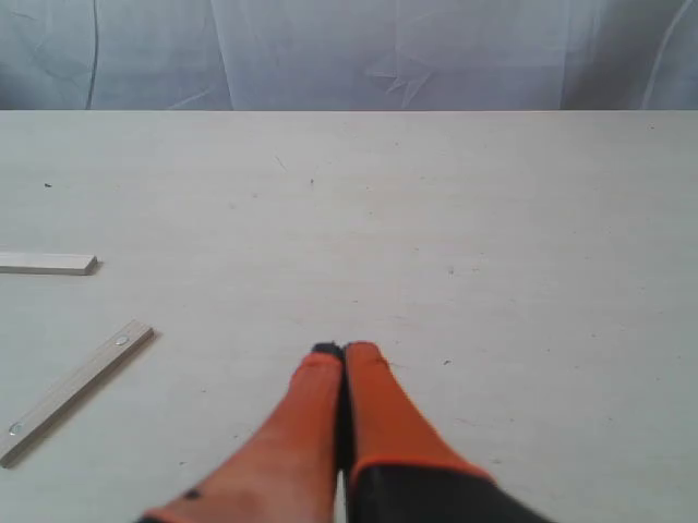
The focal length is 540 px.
(1) In this picture, how far from the camera is the point at column 22, row 256? A rough figure will do.
Solution: 43 centimeters
(2) In this picture, how far from the camera is the point at column 468, row 289? A rough figure will do.
Solution: 39 centimeters
(3) In this picture, how far from the camera is the point at column 69, row 245? A rough figure will do.
Solution: 45 centimeters
